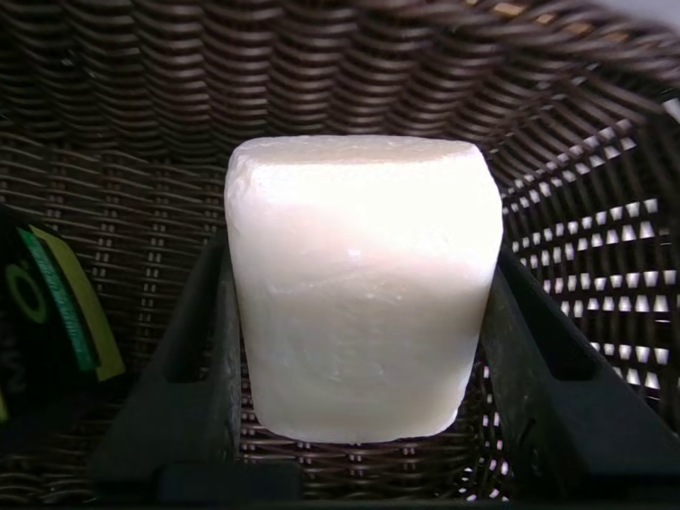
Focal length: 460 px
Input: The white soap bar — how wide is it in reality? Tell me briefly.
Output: Best guess: 2.5 inches.
